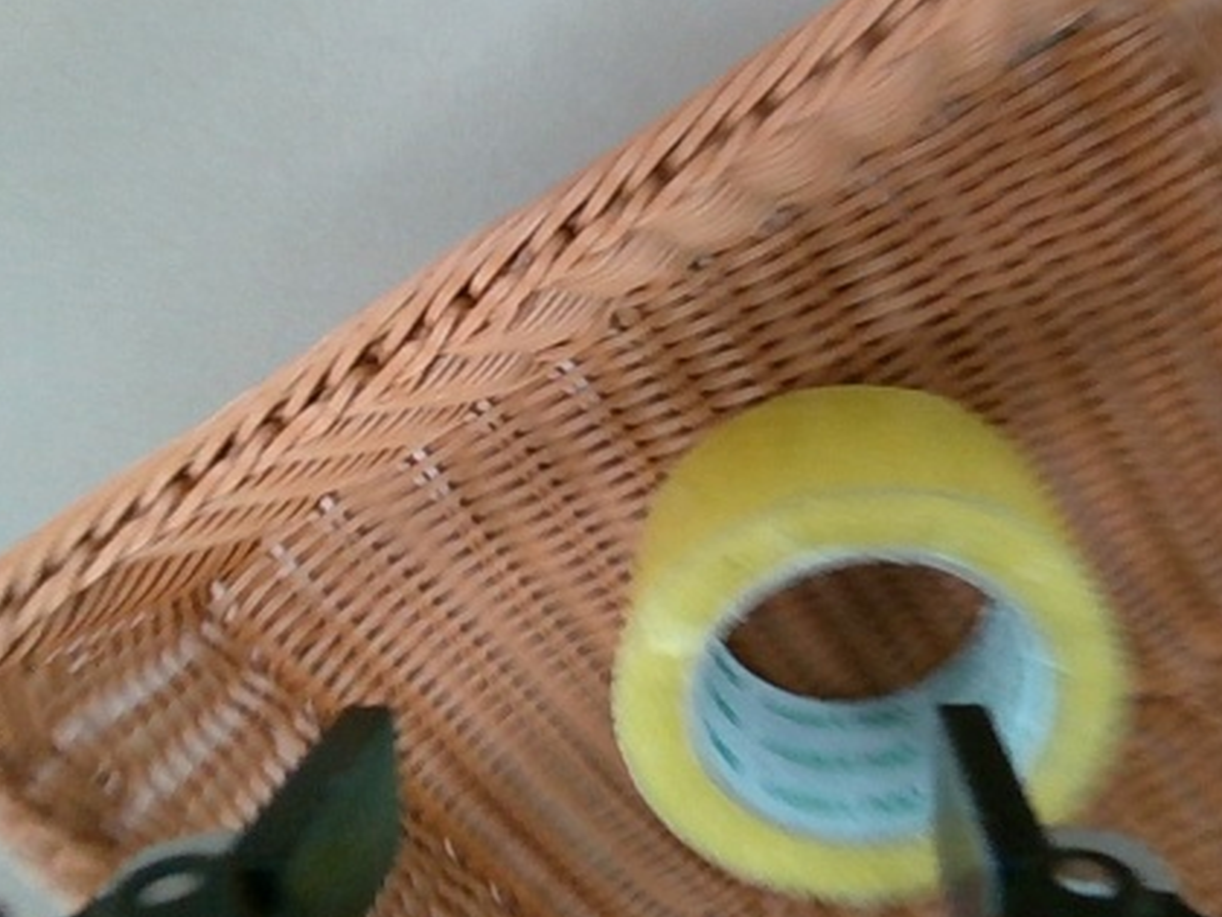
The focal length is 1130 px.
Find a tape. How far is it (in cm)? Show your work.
Position in the image: (795, 790)
Edge pixels: (626, 757), (1066, 537)
Apparent size = √((1066 - 626)² + (757 - 537)²) = 492 px
Physical size ≈ 10.5 cm
Depth = focal length · physical size / apparent size = 1130 · 10.5 / 492 = 24.1 cm
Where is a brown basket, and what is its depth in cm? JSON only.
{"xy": [1171, 170], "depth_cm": 26.1}
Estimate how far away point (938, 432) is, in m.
0.253
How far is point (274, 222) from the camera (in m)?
0.269
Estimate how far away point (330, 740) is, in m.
0.142
